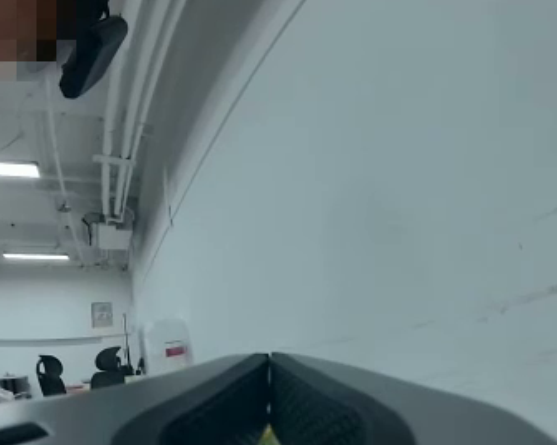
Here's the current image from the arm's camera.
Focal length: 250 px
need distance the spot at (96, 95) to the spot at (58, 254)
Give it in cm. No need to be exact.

267 centimetres

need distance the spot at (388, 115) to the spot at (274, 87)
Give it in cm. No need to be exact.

49 centimetres

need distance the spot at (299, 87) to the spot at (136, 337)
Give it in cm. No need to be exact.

464 centimetres

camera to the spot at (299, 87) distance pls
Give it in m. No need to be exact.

0.72 metres

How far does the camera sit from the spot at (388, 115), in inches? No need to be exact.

19 inches

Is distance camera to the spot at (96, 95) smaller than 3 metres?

yes

